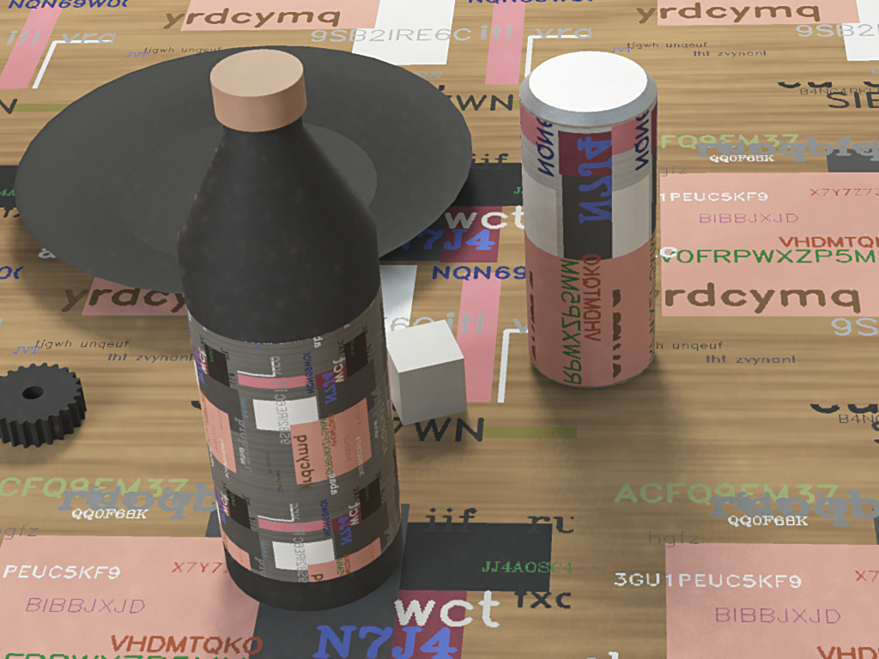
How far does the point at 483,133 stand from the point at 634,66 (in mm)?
227

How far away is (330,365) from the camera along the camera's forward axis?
0.716 m

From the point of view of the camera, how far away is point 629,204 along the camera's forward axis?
819mm

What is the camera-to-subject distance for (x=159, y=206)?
3.264 ft

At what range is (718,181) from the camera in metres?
0.993

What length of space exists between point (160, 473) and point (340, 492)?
0.407 ft

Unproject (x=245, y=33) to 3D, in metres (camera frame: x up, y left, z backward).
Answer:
(0.158, 0.104, -1.132)

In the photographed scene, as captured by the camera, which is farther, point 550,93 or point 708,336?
point 708,336

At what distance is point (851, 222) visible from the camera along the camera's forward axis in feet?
3.152

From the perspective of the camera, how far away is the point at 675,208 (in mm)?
977

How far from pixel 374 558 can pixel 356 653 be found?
3.7 cm

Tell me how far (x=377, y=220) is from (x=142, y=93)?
0.165m

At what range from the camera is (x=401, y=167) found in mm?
1002

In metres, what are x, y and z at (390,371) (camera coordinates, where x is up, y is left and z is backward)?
(-0.017, 0.020, -0.865)

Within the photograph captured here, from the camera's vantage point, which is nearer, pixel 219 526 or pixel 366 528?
pixel 366 528

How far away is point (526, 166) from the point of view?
32.44 inches

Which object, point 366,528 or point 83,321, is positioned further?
point 83,321
